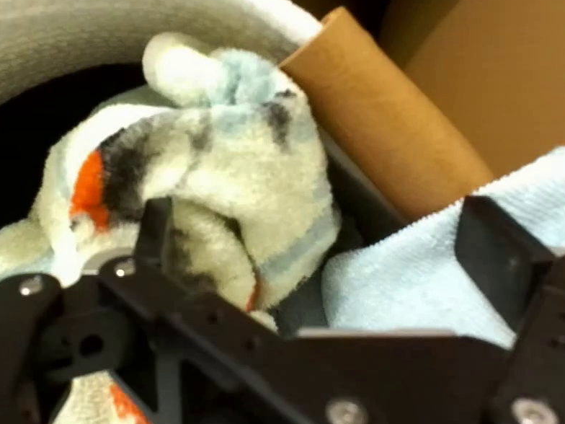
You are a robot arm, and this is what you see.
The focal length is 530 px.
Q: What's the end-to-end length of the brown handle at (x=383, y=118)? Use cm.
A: ~6.3 cm.
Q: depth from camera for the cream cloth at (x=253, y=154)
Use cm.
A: ~15.3 cm.
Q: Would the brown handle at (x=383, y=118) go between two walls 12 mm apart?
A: No.
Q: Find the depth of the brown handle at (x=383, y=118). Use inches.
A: ~6.0 in.
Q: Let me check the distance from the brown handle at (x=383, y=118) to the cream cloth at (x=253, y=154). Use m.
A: ~0.039 m.
